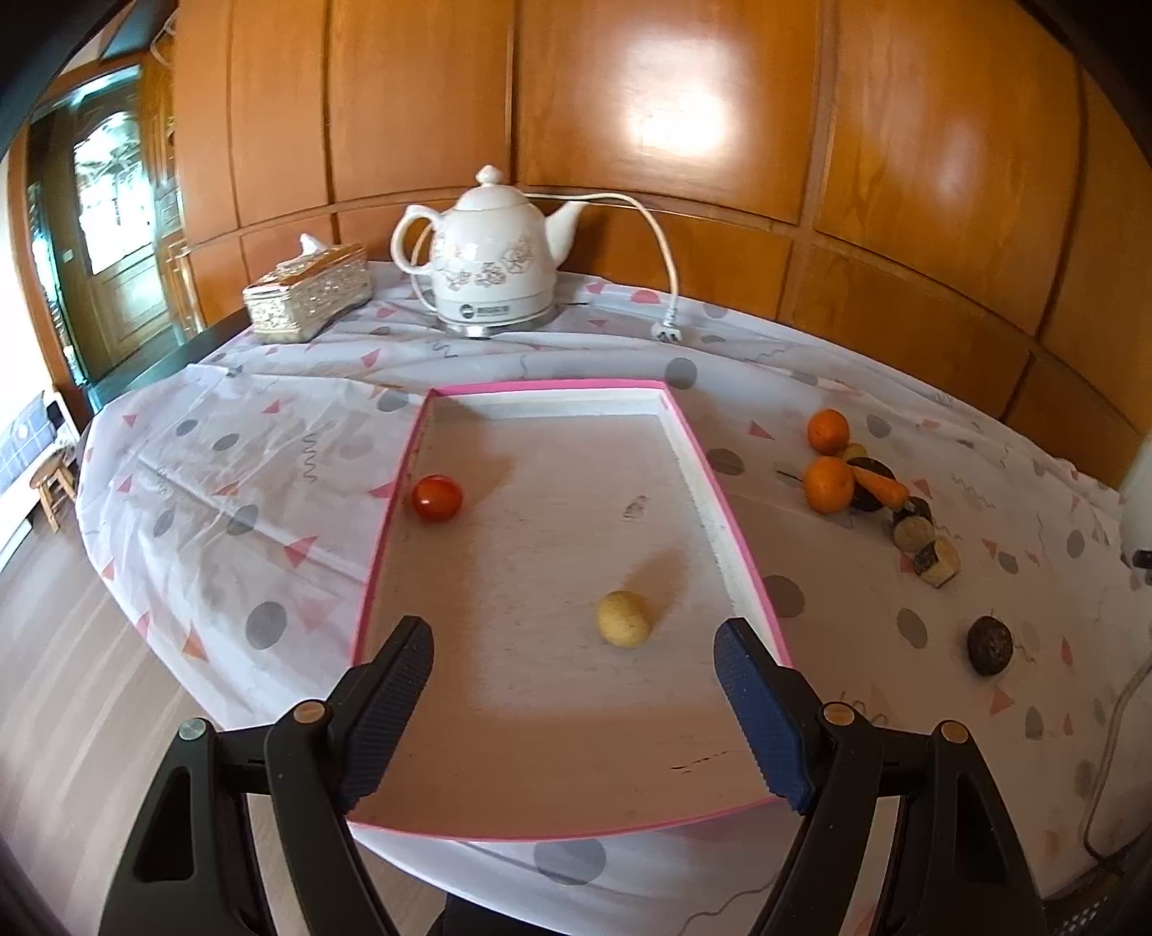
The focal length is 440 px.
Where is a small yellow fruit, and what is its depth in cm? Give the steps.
Location: (621, 618)
Opposite edges: (613, 591), (631, 648)
Size in the image = √((631 − 613)² + (648 − 591)²) = 60 px
True size ≈ 2.8 cm
Depth = focal length × true size / size in the image = 440 × 2.8 / 60 = 20.5 cm
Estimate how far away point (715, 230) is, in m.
0.450
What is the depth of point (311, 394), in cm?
38.5
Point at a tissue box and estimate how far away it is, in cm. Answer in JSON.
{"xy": [294, 300], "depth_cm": 45.2}
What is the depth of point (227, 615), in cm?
20.5
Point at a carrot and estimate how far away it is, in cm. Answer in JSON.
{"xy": [890, 492], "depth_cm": 26.4}
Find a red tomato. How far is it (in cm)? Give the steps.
Location: (438, 498)
Opposite edges: (437, 474), (437, 521)
Size in the image = 521 − 474 = 47 px
True size ≈ 2.8 cm
Depth = focal length × true size / size in the image = 440 × 2.8 / 47 = 26.2 cm
